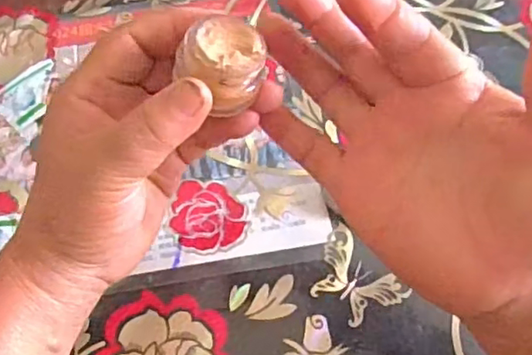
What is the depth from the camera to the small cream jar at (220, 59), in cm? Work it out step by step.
Edge pixels: (220, 14), (220, 117)
True span across the view ≈ 3.9 cm
Apparent span = 117 − 14 = 103 px
Focal length ≈ 590 px
Distance from the camera = focal length × true span / apparent span = 590 × 3.9 / 103 = 22.3 cm
